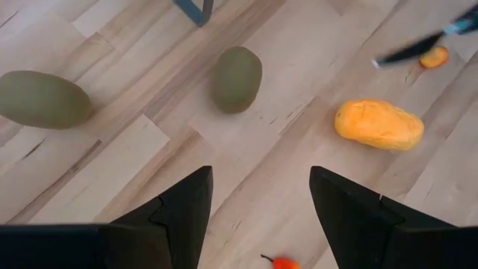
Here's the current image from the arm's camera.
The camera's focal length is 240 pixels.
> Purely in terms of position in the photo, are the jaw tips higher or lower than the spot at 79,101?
Lower.
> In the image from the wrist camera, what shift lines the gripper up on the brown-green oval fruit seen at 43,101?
Left by 18.2 cm, then up by 1.4 cm.
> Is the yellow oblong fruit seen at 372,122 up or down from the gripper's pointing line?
Down.
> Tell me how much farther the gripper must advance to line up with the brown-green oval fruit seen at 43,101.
10.9 cm.
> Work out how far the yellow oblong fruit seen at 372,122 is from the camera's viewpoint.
26.8 cm.
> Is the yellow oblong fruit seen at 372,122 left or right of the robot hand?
Right.
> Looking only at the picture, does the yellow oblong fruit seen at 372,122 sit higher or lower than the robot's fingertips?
Higher.
